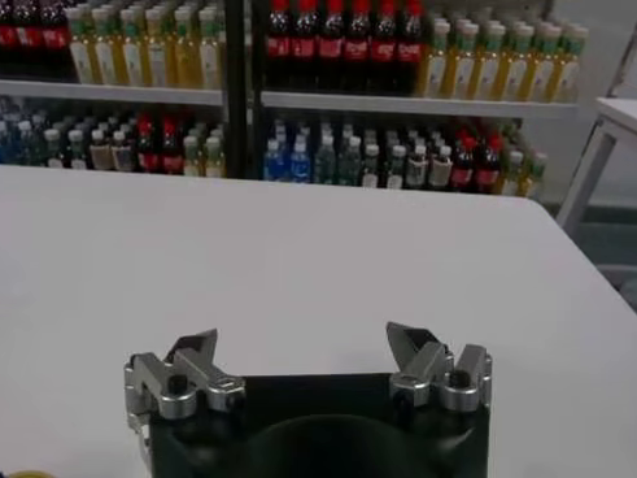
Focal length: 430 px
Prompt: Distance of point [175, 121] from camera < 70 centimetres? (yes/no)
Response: no

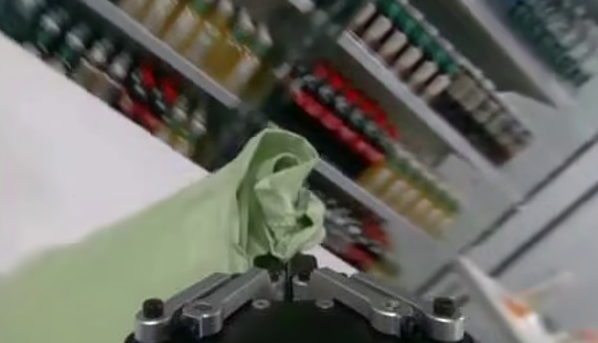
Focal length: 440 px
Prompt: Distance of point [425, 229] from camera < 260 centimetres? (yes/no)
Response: yes

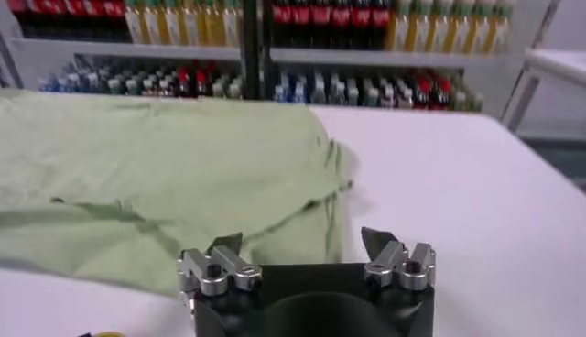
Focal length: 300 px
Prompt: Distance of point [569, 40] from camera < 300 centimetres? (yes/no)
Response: yes

